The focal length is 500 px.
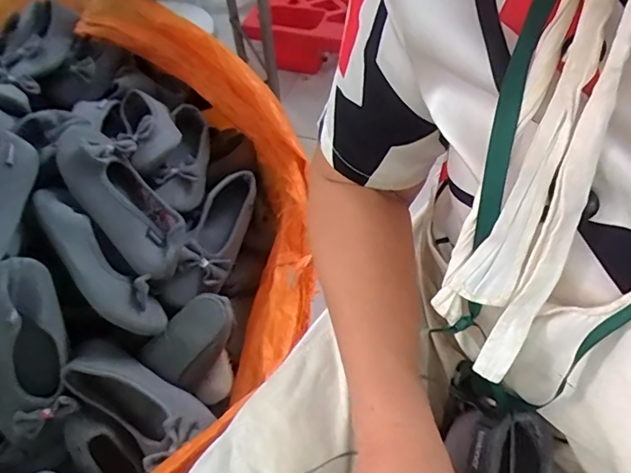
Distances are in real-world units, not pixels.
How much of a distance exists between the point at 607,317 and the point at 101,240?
23.19 inches

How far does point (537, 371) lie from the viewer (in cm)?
29.1

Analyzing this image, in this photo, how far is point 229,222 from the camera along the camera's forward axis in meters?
0.801

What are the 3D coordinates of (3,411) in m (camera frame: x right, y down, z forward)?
(-0.379, 0.212, 0.602)

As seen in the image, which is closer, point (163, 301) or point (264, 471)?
point (264, 471)

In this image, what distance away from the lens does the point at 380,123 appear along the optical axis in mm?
316

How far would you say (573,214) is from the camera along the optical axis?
214 millimetres

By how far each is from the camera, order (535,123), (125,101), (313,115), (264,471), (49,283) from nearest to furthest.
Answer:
1. (535,123)
2. (264,471)
3. (49,283)
4. (125,101)
5. (313,115)

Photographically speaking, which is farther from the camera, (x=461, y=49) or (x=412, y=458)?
(x=412, y=458)

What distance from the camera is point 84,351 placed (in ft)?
2.082

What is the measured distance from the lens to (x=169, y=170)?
0.770m

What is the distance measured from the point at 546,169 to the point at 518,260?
0.047 meters

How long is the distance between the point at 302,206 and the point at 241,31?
746 millimetres

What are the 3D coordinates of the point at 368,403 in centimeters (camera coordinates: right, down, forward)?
(3.1, 9.8, 29.0)

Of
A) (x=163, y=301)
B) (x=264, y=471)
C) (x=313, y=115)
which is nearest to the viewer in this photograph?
(x=264, y=471)

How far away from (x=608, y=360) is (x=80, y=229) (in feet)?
1.962

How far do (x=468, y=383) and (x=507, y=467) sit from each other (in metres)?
0.076

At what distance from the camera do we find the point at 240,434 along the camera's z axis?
373 millimetres

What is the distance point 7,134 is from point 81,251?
18.0cm

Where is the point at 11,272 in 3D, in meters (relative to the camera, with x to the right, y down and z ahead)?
(-0.356, 0.042, 0.582)

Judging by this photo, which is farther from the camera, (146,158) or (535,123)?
(146,158)

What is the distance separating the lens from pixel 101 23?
105.4 cm

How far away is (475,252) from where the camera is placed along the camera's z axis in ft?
0.788
